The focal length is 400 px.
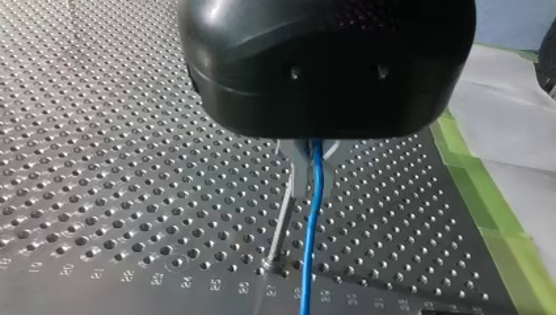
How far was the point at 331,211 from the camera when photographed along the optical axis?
1.175ft

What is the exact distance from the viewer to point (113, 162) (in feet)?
1.173

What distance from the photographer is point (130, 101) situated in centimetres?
43.4

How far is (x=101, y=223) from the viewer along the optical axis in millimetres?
304

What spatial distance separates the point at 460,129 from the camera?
523mm

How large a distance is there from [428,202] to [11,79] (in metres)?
0.453

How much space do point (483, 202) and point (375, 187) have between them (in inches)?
4.48

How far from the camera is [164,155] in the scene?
0.377 metres

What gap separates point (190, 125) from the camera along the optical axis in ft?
1.381

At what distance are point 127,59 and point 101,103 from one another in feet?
0.359

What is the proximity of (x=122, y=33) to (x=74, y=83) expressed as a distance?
15.1 centimetres

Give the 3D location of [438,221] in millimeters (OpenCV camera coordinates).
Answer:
(146, 48, 375)

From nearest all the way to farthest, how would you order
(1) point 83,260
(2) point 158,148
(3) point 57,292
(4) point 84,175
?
(3) point 57,292, (1) point 83,260, (4) point 84,175, (2) point 158,148

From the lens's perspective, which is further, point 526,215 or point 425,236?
point 526,215

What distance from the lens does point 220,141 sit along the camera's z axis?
1.342ft

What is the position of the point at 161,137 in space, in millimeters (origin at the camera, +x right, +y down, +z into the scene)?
(-120, -33, 397)

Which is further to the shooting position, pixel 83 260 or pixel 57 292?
pixel 83 260

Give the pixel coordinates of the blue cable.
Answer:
(307, 263)
